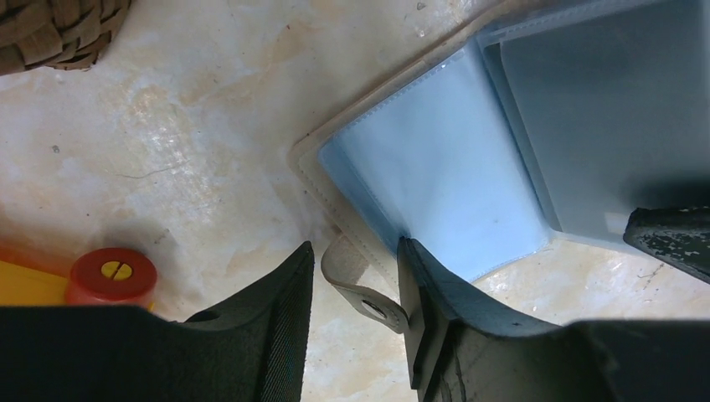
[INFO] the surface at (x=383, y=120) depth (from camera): 12.9 cm
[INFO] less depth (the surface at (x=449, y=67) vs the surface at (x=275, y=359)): The surface at (x=275, y=359)
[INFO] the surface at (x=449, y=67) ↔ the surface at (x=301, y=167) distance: 6.3 cm
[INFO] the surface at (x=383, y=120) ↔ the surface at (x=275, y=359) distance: 8.5 cm
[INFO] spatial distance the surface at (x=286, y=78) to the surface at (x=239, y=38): 1.8 cm
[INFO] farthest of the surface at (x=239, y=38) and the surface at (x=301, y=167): The surface at (x=301, y=167)
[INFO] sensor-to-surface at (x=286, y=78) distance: 12.0 cm
